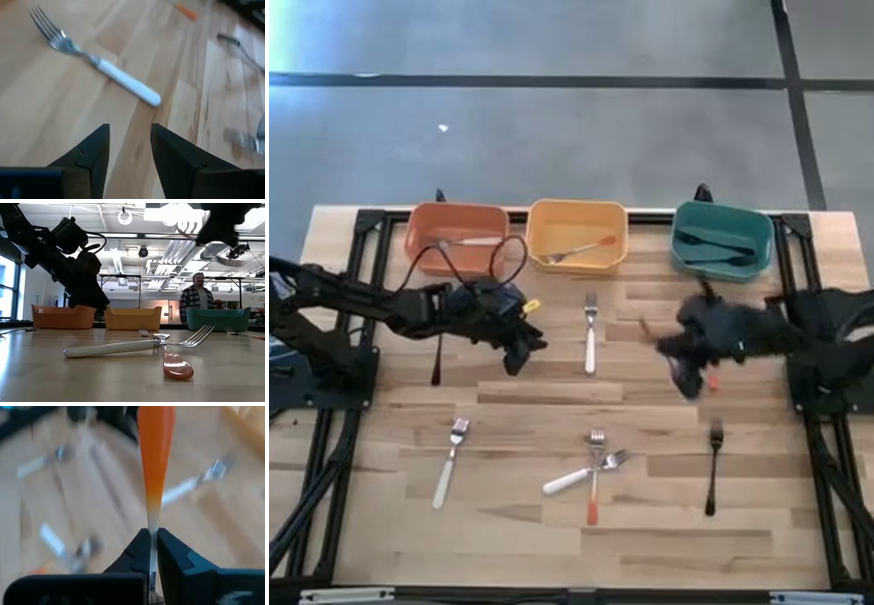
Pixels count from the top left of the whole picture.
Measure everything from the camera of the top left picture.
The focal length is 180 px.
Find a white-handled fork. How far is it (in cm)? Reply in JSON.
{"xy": [115, 74], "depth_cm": 20.4}
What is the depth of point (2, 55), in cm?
16.8
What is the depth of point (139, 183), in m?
0.166
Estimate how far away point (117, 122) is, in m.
0.186
